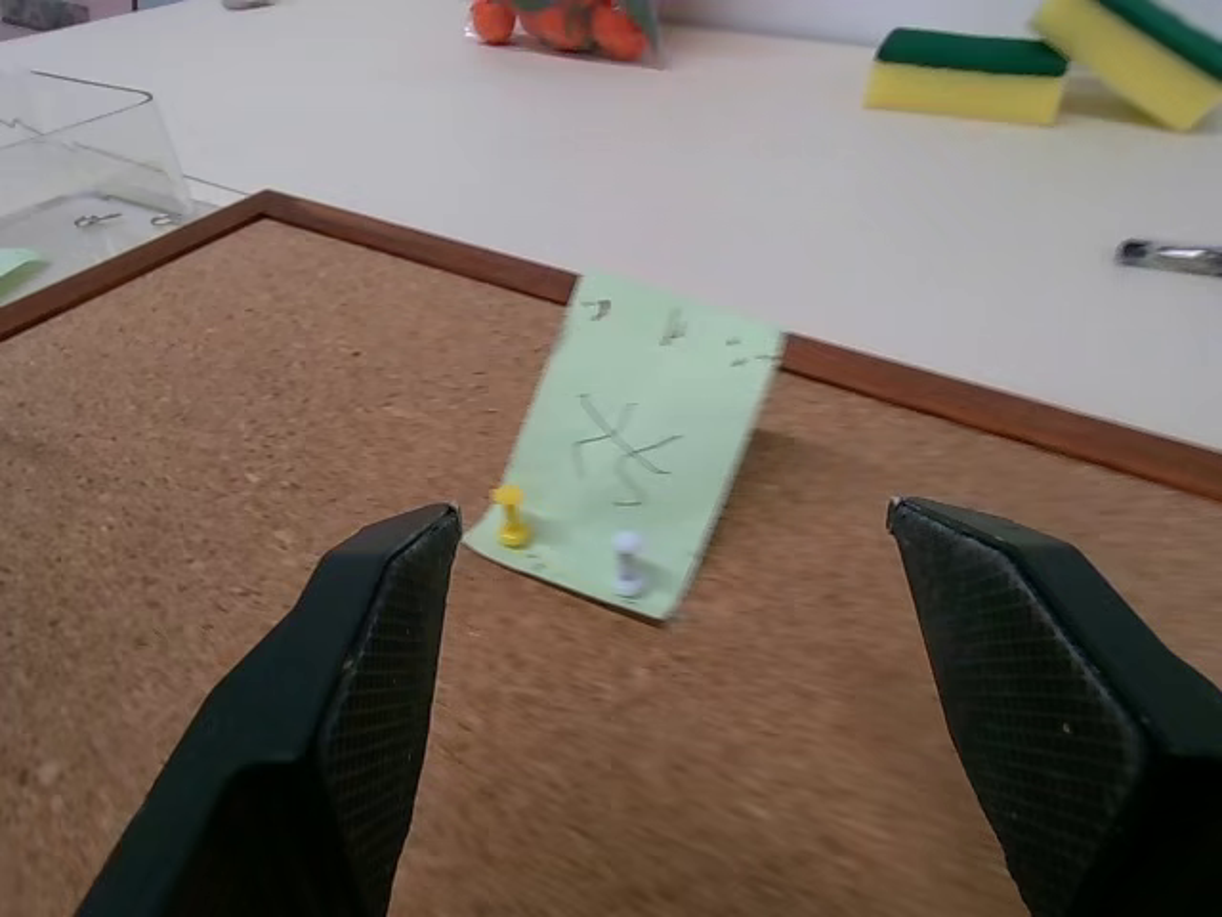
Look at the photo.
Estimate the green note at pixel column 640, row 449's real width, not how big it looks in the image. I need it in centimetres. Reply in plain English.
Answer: The green note at pixel column 640, row 449 has a width of 5.0 cm.
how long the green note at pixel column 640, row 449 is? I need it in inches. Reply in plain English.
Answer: The actual length of the green note at pixel column 640, row 449 is close to 2.8 in.
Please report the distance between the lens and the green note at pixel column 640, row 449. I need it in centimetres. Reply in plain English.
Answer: The distance between the lens and the green note at pixel column 640, row 449 is 17.1 cm.
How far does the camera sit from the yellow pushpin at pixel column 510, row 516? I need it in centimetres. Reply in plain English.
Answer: The depth of the yellow pushpin at pixel column 510, row 516 is 16.4 cm.
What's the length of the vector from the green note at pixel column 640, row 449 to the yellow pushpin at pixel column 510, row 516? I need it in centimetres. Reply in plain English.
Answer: In the real scene, the green note at pixel column 640, row 449 and the yellow pushpin at pixel column 510, row 516 are separated by 3.3 cm, point to point.
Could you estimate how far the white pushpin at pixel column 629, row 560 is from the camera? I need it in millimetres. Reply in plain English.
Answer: Measured from the camera, the white pushpin at pixel column 629, row 560 is 161 mm away.
